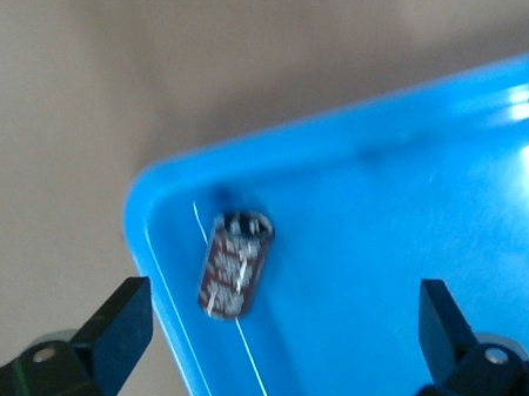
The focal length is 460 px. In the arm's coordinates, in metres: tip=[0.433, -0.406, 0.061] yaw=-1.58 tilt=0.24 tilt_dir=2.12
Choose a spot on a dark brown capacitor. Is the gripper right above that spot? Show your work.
Dark brown capacitor: pixel (241, 239)
Going straight down, the gripper lands at: (320, 227)
Error right in the image ~ -0.034 m
Error up in the image ~ 0.001 m
Image right, in the arm's axes = (cos(yaw), sin(yaw)) = (cos(-1.58), sin(-1.58)) = (-0.009, -1.000)
Image up, in the arm's axes = (-sin(yaw), cos(yaw)) = (1.000, -0.009)
Move = error right * image right + error up * image up = -0.034 * (-0.009, -1.000) + 0.001 * (1.000, -0.009) = (0.001, 0.034) m
New position = tip + move = (0.433, -0.406) + (0.001, 0.034) = (0.434, -0.372) m
Distance to move = sqrt(0.001**2 + 0.034**2) = 0.034 m
Lined up (within 0.02 m)? 0.034 >= 0.02, so no
